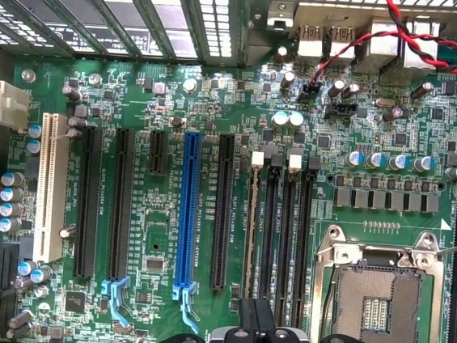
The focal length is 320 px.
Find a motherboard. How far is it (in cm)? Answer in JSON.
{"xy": [187, 189], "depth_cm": 18.4}
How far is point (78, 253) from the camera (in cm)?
18.7
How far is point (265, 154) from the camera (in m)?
0.190
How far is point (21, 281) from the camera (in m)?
0.185
